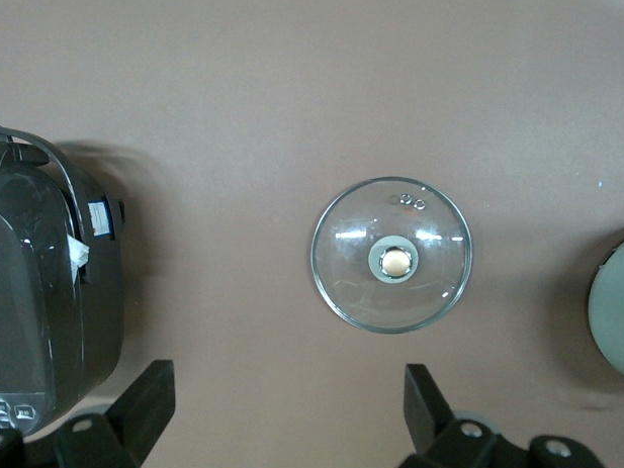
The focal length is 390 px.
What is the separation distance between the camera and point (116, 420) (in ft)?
0.372

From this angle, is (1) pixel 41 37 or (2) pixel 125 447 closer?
(2) pixel 125 447

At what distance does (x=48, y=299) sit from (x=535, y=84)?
69.4cm

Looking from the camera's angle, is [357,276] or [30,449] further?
[357,276]

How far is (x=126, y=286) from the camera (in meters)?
0.629

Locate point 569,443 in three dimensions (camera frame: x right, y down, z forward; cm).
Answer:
(6.4, 5.2, 9.6)

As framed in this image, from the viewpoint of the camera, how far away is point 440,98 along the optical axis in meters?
0.561

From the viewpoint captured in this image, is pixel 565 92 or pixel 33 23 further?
pixel 33 23

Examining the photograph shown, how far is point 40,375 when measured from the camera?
0.457m

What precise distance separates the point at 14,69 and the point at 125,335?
444 millimetres

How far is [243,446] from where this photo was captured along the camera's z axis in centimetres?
64.8

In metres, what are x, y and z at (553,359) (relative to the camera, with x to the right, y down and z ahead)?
(0.372, 0.193, 0.594)

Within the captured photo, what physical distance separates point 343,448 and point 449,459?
62.1cm

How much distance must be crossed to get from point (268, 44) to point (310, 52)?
2.47 inches

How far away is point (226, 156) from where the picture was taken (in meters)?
0.593

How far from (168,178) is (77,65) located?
0.216 m

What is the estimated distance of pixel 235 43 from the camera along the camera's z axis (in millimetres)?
572

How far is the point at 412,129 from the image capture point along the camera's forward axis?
0.569 meters

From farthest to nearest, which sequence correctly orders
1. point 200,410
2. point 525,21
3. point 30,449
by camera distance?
point 200,410
point 525,21
point 30,449

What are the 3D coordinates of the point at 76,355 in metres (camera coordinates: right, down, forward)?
(-0.293, 0.151, 0.484)

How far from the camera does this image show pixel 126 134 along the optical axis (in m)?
0.599

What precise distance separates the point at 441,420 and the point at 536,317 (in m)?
0.568

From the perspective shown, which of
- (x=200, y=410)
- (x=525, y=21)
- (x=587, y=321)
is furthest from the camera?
(x=200, y=410)
